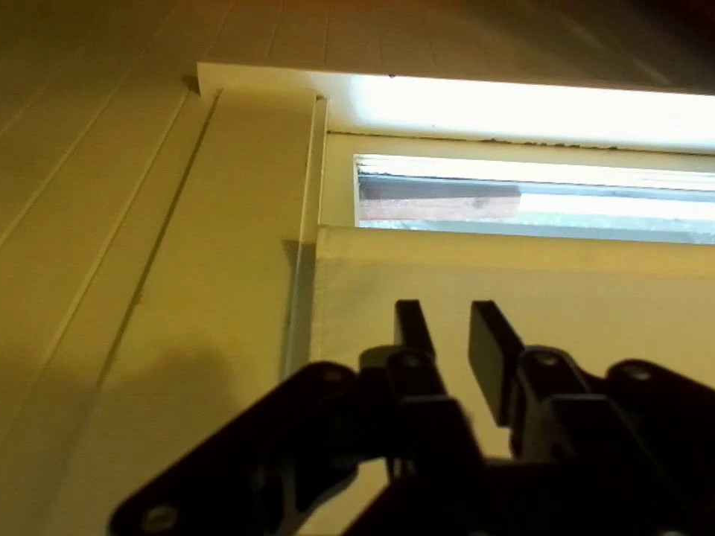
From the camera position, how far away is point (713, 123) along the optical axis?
0.697 meters

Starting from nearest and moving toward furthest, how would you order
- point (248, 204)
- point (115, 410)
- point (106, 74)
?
1. point (115, 410)
2. point (248, 204)
3. point (106, 74)

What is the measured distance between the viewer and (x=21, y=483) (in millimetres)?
286

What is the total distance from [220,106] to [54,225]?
10.04 inches

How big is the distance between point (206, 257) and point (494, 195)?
411 millimetres

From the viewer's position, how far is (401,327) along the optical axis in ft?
0.499

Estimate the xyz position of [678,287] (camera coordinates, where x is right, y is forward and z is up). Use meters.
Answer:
(0.247, 0.426, -0.015)

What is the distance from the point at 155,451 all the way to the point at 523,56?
2.505 ft

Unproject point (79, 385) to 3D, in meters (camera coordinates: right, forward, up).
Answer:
(-0.171, 0.334, -0.073)

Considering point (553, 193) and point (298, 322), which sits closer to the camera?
point (298, 322)

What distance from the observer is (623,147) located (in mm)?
725

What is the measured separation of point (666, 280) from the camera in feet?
1.414

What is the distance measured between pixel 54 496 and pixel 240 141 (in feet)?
1.269

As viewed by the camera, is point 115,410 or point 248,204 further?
point 248,204

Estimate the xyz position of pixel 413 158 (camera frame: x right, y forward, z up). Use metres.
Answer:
(0.070, 0.680, 0.136)

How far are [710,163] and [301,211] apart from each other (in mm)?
567

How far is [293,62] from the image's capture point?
2.179ft

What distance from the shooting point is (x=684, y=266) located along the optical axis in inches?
17.25

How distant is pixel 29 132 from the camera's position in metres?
0.567

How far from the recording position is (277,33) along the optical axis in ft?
2.744

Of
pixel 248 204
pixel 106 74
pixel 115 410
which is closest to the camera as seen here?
pixel 115 410

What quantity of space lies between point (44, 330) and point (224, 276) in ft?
0.411

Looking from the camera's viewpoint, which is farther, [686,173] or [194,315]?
[686,173]
